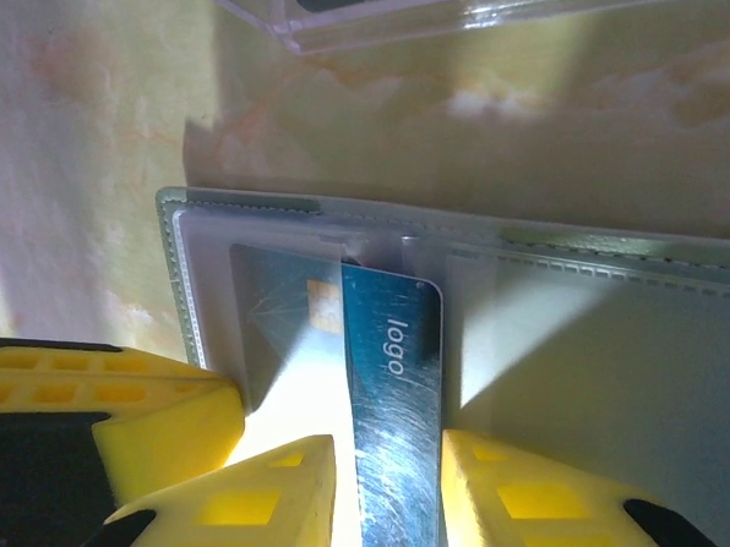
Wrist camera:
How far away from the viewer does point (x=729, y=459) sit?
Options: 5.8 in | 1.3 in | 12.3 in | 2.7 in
2.7 in

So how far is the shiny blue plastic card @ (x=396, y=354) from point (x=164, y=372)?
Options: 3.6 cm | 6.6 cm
6.6 cm

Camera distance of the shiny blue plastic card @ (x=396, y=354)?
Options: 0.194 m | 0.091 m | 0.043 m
0.091 m

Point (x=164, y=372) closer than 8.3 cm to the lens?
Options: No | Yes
No

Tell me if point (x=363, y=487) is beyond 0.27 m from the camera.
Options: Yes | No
No

